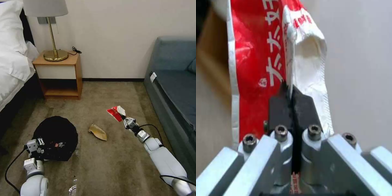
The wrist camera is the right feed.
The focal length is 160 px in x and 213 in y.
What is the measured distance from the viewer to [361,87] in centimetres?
91.9

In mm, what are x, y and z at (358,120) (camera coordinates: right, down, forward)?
(347, 92, 917)

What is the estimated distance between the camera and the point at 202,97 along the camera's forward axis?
730mm

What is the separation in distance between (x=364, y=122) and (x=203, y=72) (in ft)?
2.99

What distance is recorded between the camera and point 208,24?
30.66 inches

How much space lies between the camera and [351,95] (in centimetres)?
93.4

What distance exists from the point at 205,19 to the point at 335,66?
802 mm

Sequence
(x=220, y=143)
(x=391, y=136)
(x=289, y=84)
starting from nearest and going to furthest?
(x=289, y=84) < (x=220, y=143) < (x=391, y=136)

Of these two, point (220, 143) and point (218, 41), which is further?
point (218, 41)

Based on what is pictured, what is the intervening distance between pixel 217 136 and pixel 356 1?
92.8 centimetres

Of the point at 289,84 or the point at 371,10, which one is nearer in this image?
the point at 289,84

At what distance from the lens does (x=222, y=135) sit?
630 mm

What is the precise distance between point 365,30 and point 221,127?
2.809 feet

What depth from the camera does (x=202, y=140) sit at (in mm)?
542

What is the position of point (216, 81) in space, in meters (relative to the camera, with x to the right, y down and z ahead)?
(-0.409, -0.066, 0.786)

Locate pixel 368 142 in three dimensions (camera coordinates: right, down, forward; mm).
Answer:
(390, 178, 896)

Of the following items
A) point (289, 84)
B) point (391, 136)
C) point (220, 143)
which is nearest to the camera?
point (289, 84)

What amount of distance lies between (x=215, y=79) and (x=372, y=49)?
0.86 m

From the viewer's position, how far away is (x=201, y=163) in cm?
47.0

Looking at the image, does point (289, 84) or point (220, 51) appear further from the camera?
point (220, 51)

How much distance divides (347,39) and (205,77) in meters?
0.83

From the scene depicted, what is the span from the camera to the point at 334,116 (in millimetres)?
952

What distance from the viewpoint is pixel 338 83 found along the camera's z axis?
0.96 metres
